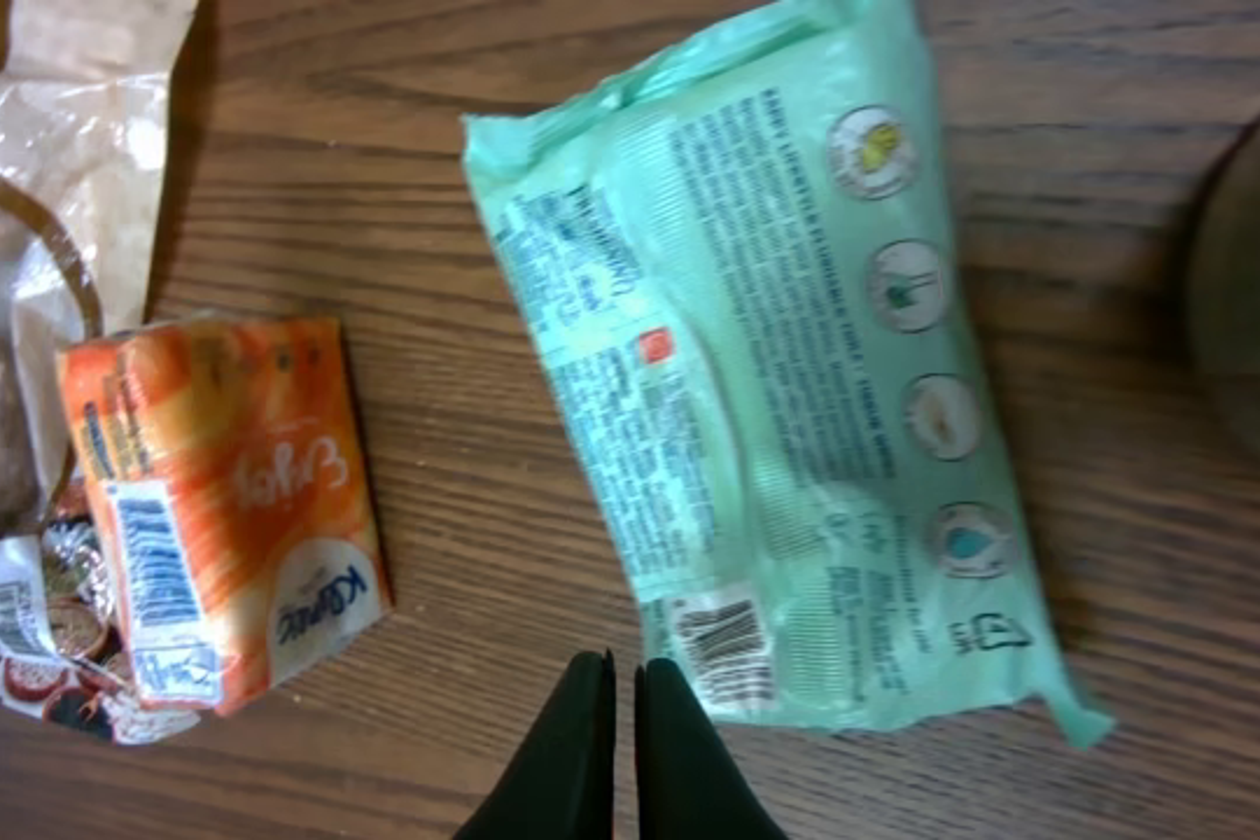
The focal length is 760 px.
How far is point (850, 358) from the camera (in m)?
0.115
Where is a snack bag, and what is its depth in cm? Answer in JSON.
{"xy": [715, 211], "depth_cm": 11.5}
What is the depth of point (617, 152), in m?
0.119
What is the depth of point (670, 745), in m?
0.069
